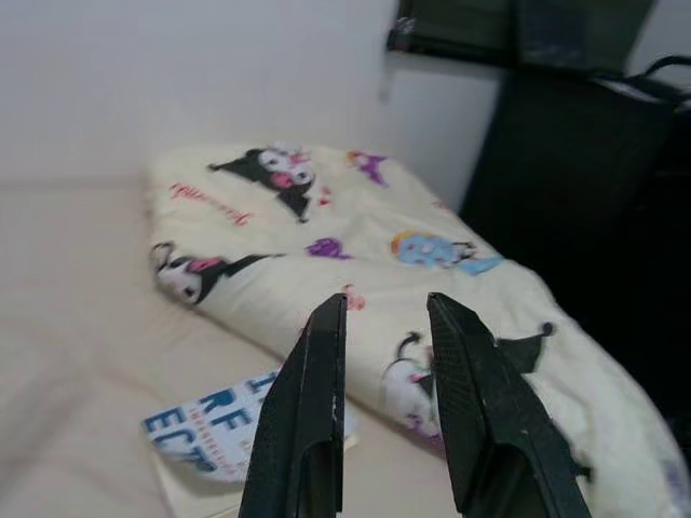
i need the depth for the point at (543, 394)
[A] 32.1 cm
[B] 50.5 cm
[B] 50.5 cm
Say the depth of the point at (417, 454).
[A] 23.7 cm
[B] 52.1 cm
[B] 52.1 cm
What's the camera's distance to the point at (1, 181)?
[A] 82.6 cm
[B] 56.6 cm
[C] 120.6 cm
[A] 82.6 cm
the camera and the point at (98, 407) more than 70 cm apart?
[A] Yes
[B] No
[B] No
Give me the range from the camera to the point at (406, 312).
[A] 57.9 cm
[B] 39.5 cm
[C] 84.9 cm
[A] 57.9 cm
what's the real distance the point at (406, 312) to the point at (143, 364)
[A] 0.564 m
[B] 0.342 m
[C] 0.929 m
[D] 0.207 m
[B] 0.342 m
